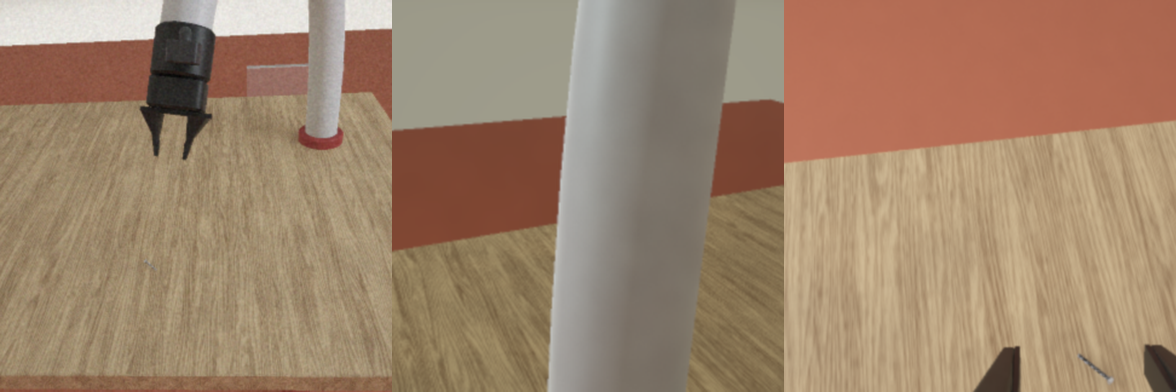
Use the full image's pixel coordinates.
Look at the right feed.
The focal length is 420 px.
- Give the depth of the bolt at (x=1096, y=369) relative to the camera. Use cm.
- 26.9 centimetres.
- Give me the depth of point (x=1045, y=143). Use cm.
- 33.9 centimetres.
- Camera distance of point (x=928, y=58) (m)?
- 1.542 metres.
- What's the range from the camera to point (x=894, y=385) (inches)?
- 10.8 inches.
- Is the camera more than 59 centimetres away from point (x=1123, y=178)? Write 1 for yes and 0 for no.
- 0
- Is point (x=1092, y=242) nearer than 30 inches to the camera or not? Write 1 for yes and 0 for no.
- 1
